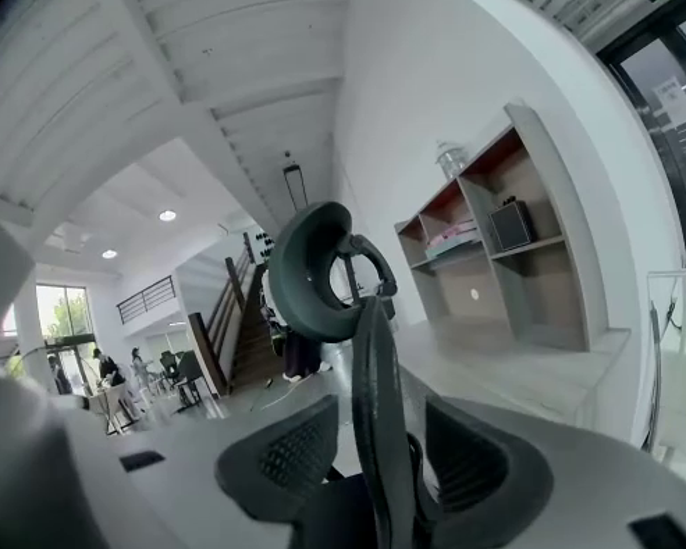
Q1. How much distance separates the camera from the spot at <274, 227>?
(1) 384.9 cm (2) 230.0 cm
A1. 1

Q2. Find the depth of the spot at <494, 402>.
(1) 191.8 cm (2) 104.7 cm (3) 57.2 cm (4) 31.2 cm
A2. 4

Q3. Is it the spot at <191, 289> or the spot at <523, 367> that's closer to the camera?
(1) the spot at <523, 367> (2) the spot at <191, 289>
A3. 1

Q4. I need to know: is the spot at <383, 120> nearer the camera than the spot at <561, 278> is?
(1) No (2) Yes
A4. 1

Q5. The spot at <274, 227> to the spot at <494, 402>, how far?
(1) 648.6 cm (2) 402.3 cm (3) 249.5 cm
A5. 2

Q6. Tell me the distance from the viewpoint to the spot at <252, 138>.
(1) 98.1 cm (2) 48.6 cm (3) 197.8 cm (4) 24.1 cm
A6. 3

